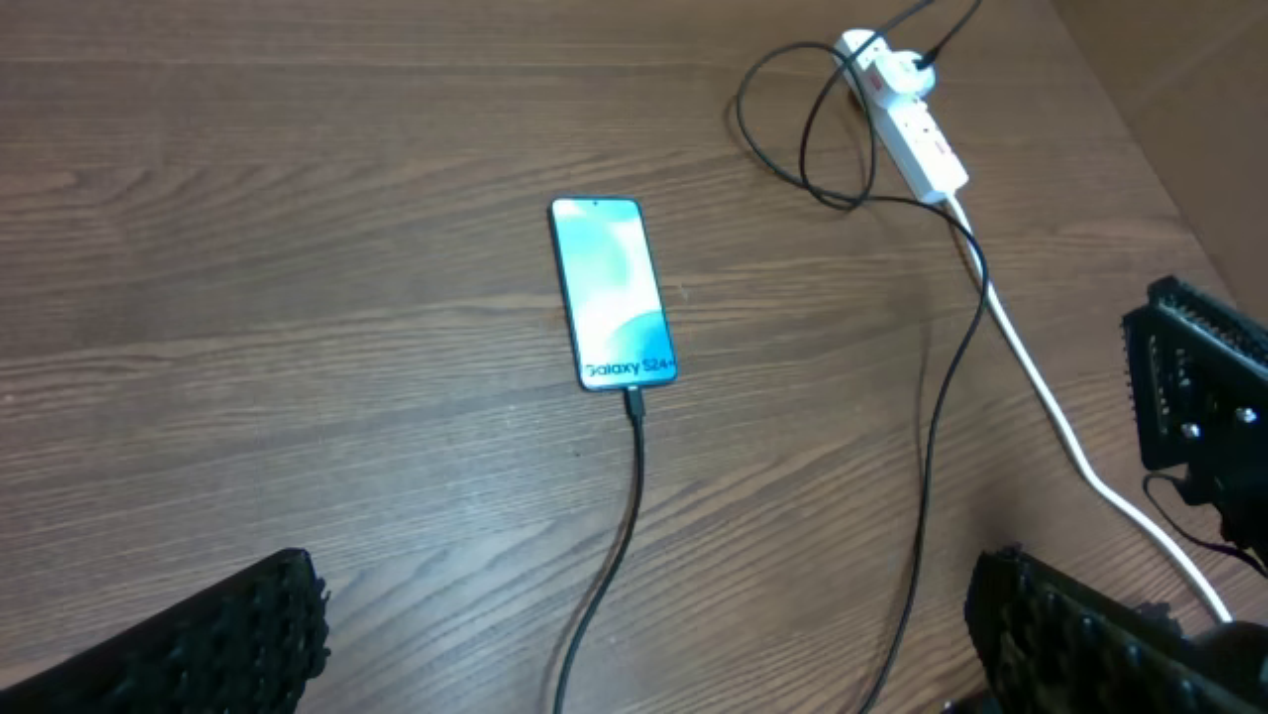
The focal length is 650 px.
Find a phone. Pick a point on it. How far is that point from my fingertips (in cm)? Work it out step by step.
Where the fingertips would meet: at (628, 586), depth ≈ 9.5 cm
Phone: at (623, 346), depth ≈ 47.6 cm
Forward = object depth - fingertip depth = 47.6 - 9.5 = 38.1 cm
Right of the fingertips ≈ -0.8 cm
Down from the fingertips ≈ -4.3 cm
Total distance = √(forward² + right² + down²) = √(38.1² + (-0.8)² + (-4.3)²) = 38.4 cm
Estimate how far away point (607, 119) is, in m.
0.561
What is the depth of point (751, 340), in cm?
52.5
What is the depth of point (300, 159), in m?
0.454
